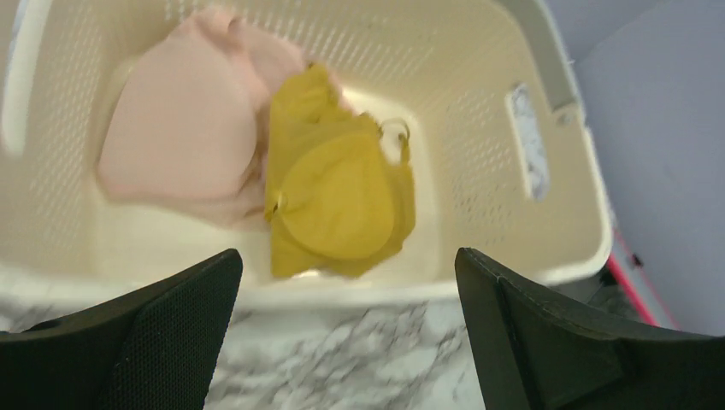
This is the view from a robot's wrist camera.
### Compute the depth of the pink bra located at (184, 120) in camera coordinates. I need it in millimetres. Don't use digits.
three hundred twenty-five millimetres

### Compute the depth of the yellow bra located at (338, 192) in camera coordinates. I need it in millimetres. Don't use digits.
three hundred forty millimetres

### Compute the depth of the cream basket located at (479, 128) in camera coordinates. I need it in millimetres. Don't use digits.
three hundred ninety-five millimetres

